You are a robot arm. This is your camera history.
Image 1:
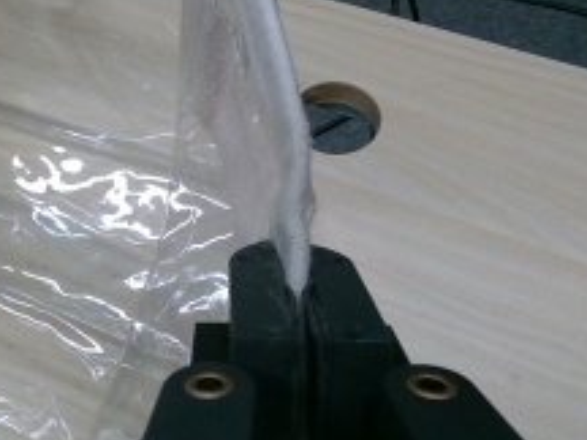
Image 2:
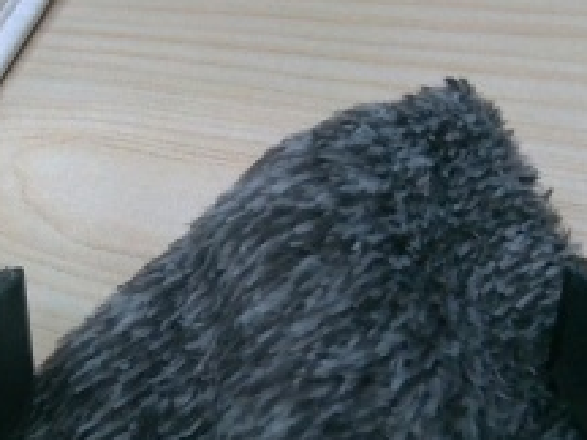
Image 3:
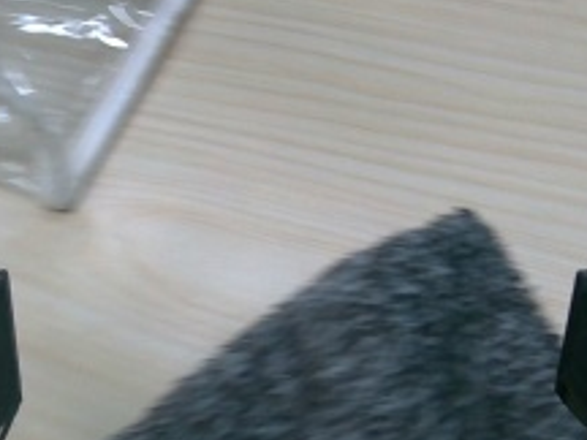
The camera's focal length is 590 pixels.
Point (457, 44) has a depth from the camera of 25.1 cm.
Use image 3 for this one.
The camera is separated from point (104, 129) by 21.2 cm.
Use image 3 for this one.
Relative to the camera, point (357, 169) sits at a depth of 20.7 cm.
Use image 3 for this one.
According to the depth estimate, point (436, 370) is 15.4 cm from the camera.
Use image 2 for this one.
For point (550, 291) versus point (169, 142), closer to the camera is point (550, 291).
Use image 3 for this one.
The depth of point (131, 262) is 17.9 cm.
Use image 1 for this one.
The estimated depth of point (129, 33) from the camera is 36.4 cm.
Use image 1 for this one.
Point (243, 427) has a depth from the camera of 6.3 cm.
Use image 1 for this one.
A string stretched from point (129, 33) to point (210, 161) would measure 11.3 cm.
